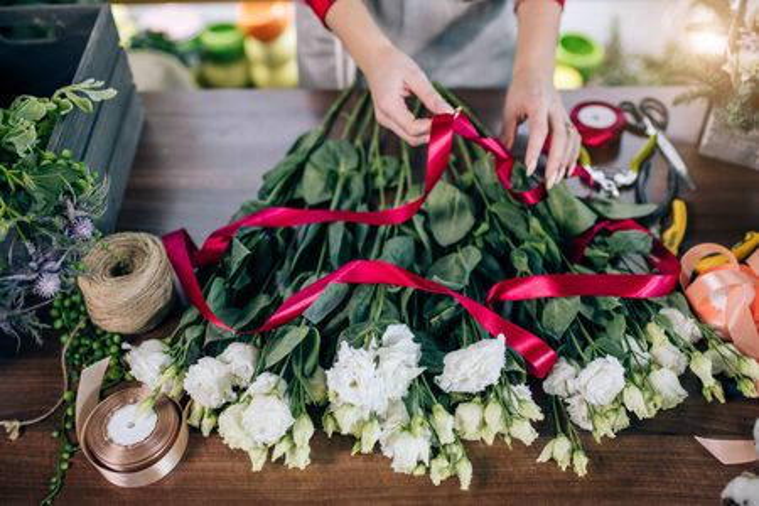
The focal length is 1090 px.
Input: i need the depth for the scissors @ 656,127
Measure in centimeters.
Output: 125.6 centimeters
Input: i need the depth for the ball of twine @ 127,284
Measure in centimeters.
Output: 100.7 centimeters
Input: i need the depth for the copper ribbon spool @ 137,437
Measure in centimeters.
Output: 96.2 centimeters
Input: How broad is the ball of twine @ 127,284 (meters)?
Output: 0.089 meters
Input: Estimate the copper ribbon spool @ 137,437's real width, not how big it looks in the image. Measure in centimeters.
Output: 10.7 centimeters
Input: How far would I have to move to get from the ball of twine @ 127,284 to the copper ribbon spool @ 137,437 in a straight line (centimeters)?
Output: 14.3 centimeters
